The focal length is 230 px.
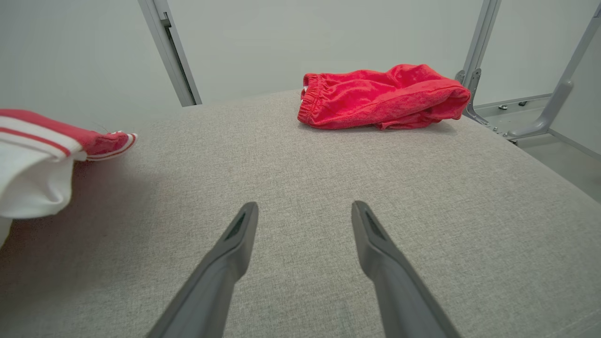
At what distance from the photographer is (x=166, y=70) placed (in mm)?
660

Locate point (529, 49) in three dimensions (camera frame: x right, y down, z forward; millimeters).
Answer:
(873, -452, 827)

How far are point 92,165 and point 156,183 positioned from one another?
0.343 feet

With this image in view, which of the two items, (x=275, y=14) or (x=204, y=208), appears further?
(x=275, y=14)

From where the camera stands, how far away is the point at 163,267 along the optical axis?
6.50 inches

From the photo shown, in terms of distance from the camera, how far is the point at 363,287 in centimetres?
14.9

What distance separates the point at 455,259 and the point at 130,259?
0.793 ft

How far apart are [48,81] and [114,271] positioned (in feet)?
2.53

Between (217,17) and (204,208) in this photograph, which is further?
(217,17)

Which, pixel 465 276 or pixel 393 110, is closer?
pixel 465 276

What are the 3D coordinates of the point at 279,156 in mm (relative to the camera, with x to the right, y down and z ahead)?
(-24, -13, 260)

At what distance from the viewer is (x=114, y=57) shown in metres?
0.61

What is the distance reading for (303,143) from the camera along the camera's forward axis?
0.28 m

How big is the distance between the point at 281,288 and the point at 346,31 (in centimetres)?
76.3

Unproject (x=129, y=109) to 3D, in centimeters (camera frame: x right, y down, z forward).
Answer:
(-52.1, -17.8, 68.9)

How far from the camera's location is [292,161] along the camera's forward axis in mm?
252

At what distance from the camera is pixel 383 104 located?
28.2cm

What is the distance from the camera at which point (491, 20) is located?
2.463 ft

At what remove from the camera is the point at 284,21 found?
0.65 metres

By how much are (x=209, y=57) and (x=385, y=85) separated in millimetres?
545

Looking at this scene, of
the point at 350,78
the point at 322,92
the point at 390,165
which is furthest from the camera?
the point at 350,78

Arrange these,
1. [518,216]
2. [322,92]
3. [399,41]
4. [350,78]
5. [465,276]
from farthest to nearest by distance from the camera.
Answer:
1. [399,41]
2. [350,78]
3. [322,92]
4. [518,216]
5. [465,276]
